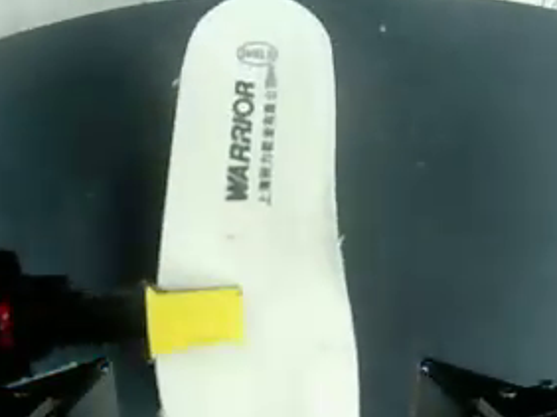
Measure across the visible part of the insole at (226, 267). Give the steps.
True size: about 7.3 cm
Edge pixels: (158, 273), (339, 259)
Apparent size = sqrt((339 - 158)^2 + (273 - 259)^2) = 182 px
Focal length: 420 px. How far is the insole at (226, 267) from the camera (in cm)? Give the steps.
Distance = focal length * true size / apparent size = 420 * 7.3 / 182 = 16.8 cm
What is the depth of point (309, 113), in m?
0.169
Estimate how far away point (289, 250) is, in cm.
16.7
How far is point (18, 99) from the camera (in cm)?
34.2
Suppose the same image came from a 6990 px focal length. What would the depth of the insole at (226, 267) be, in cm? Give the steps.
Distance = focal length * true size / apparent size = 6990 * 7.3 / 182 = 280.4 cm
